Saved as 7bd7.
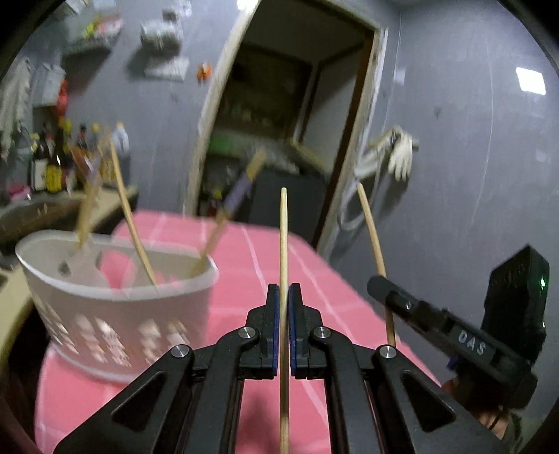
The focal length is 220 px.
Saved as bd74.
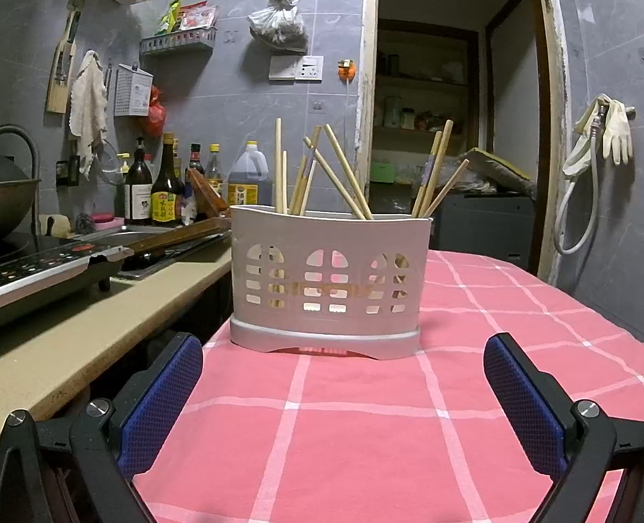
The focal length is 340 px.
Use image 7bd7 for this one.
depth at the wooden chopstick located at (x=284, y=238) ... 14.7 centimeters
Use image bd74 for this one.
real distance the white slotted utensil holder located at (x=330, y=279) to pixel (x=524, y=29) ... 187.7 centimeters
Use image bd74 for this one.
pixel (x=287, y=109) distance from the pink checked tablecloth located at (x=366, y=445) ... 98.5 centimeters
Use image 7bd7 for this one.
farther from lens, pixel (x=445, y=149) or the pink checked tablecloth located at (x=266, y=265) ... Pixel (x=445, y=149)
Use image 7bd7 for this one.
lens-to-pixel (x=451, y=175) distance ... 59.0 centimeters
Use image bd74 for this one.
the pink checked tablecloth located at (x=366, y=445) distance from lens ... 18.3 centimeters
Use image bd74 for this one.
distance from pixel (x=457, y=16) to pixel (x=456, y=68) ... 39.2 centimeters
